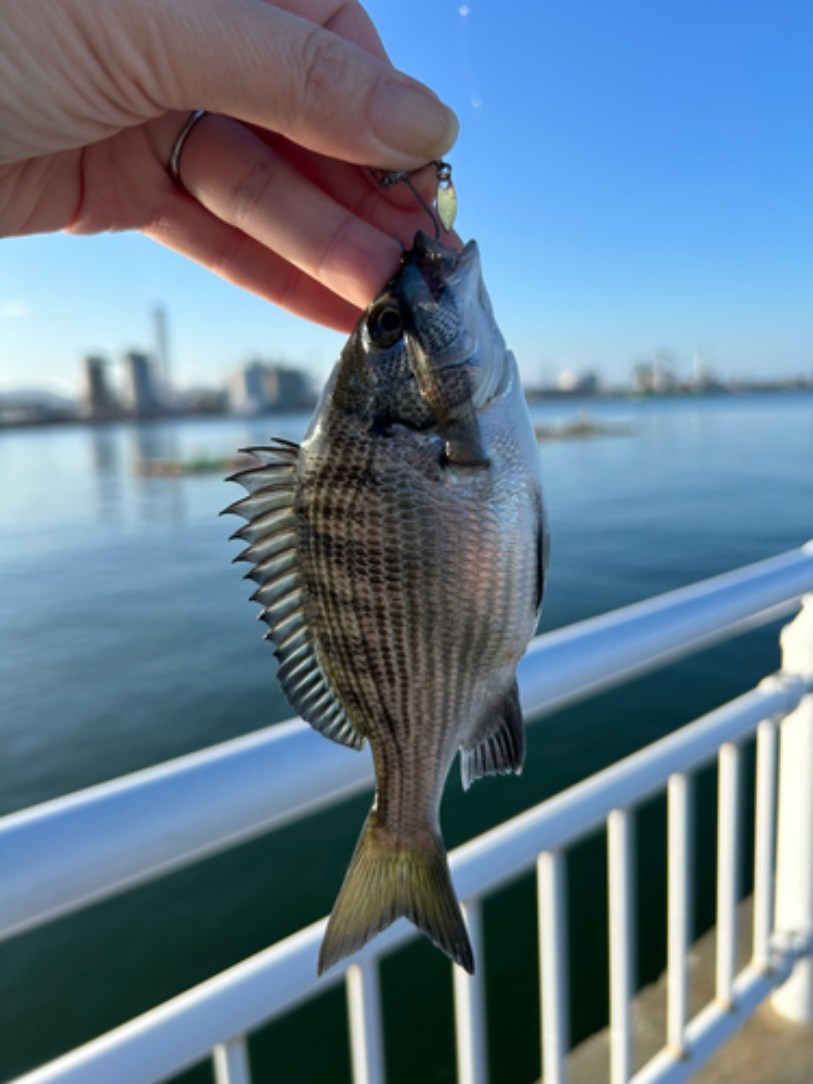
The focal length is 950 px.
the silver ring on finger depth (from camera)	250 millimetres
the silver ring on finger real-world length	20 millimetres
